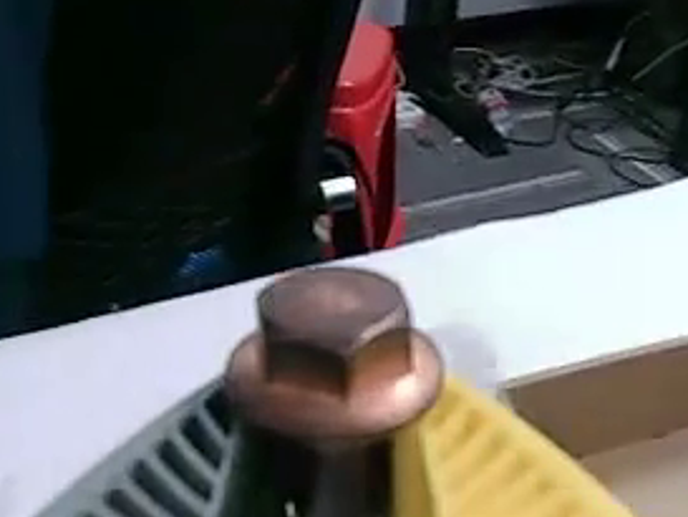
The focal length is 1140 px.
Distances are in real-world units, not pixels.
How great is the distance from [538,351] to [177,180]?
13.65 inches

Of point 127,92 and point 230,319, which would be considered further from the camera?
point 127,92

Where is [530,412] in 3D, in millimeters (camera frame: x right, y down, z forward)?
(72, 59, 435)

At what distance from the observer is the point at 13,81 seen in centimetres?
53.5

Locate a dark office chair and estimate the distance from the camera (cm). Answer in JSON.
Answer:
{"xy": [97, 56], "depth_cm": 64.4}

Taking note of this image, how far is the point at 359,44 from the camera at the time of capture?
1.64 m

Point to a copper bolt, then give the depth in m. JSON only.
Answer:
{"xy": [333, 361], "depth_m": 0.104}

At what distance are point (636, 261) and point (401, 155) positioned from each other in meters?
1.65

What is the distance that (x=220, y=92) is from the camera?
0.75 meters

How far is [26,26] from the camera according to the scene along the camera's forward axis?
537mm

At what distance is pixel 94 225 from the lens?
76.2 cm

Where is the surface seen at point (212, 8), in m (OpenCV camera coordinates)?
(-0.079, -0.150, 0.681)

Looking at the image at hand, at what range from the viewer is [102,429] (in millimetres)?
474

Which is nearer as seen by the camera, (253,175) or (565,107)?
(253,175)

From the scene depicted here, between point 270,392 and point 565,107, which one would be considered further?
point 565,107

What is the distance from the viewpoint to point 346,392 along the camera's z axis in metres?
0.11

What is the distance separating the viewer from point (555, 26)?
2743 millimetres

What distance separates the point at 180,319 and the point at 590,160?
6.026 feet

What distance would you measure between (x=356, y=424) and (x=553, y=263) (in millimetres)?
502
